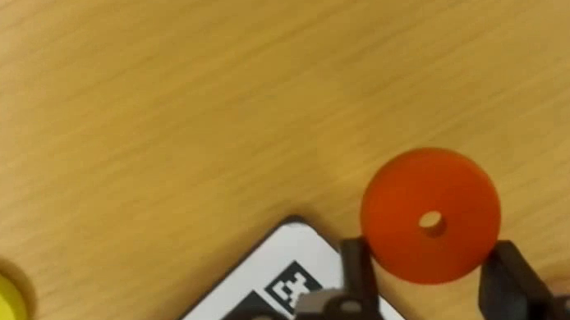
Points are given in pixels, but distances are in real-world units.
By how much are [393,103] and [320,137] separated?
0.089ft

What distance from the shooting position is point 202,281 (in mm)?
213

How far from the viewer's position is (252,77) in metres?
0.20

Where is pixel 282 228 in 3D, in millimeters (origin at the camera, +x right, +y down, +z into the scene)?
(-1, 23, 203)

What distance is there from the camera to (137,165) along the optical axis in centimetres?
20.2

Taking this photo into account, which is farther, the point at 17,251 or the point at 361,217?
the point at 17,251

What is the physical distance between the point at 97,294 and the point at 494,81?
0.16 m

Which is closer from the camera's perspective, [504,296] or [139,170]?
[504,296]

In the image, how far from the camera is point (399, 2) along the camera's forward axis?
19.5 cm

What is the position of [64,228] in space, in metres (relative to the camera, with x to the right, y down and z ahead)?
(-0.074, 0.023, 0.206)

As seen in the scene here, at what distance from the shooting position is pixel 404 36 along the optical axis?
0.20 meters

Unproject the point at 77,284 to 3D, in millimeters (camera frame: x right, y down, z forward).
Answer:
(-72, 43, 211)

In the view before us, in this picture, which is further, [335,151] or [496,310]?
[335,151]

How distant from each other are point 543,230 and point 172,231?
5.29 inches

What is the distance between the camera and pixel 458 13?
19.7 centimetres

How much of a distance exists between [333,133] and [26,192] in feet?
0.34

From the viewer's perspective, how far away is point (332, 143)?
0.671ft

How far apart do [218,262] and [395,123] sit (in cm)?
7.8

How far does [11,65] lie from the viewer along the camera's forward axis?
0.19 metres

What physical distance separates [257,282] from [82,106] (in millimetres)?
81

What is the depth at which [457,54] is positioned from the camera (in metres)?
0.20
